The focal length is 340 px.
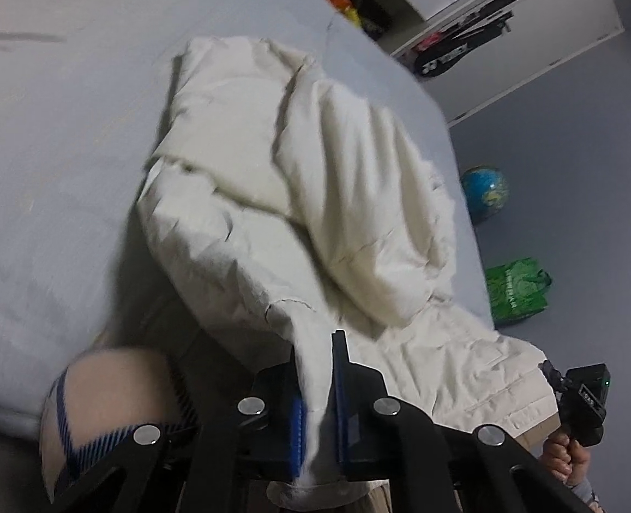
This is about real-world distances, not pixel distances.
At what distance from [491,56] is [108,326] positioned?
8.185 ft

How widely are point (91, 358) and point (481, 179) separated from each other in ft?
6.169

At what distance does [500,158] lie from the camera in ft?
6.387

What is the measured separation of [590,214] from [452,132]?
131.4 centimetres

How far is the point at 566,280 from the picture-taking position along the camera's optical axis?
1.369 meters

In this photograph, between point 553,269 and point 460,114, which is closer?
point 553,269

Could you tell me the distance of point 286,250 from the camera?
1.055ft

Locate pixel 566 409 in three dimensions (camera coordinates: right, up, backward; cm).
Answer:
(36.2, -22.1, -34.7)

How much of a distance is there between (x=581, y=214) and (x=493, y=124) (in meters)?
1.013

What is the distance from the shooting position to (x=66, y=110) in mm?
233

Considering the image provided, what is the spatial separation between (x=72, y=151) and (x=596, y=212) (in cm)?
204.8

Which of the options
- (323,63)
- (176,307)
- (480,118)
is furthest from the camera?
(480,118)

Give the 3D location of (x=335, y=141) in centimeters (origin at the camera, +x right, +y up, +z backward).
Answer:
(2.0, 12.0, -33.7)

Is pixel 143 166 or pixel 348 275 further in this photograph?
pixel 348 275

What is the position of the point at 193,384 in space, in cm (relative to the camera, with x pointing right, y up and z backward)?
(-8.7, -9.0, -21.5)

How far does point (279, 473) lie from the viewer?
2.60 inches

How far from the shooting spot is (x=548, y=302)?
1.414 metres

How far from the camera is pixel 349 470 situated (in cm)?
6.7

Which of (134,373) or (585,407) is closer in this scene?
(134,373)

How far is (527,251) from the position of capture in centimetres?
162.0

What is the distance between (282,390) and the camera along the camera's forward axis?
91 millimetres

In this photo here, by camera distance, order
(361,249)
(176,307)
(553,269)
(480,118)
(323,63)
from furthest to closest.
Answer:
(480,118) → (553,269) → (323,63) → (361,249) → (176,307)

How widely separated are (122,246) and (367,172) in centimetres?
23.6
